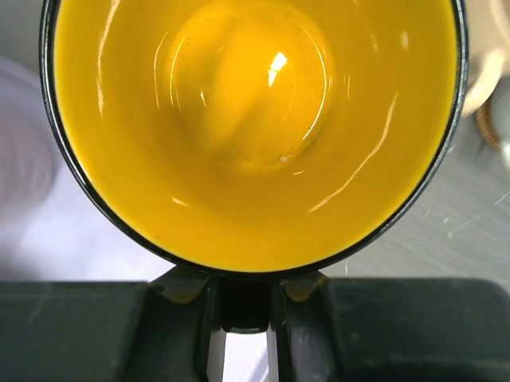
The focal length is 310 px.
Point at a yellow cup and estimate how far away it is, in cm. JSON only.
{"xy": [252, 137], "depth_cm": 13.0}
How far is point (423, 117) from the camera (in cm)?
8.6
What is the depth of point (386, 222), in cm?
8.3
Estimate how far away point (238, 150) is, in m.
0.13
